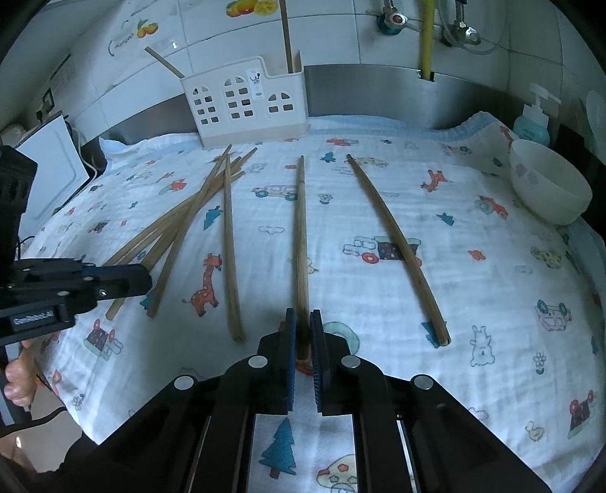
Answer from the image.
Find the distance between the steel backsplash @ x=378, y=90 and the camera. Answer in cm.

about 34.2 cm

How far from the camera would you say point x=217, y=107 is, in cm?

about 31.4 cm

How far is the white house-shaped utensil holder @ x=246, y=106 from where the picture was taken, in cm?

about 30.9 cm

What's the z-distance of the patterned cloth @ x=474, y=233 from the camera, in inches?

about 6.4 in

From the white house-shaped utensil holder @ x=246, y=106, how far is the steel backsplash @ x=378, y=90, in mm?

about 229 mm

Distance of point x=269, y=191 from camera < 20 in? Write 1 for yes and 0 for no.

1

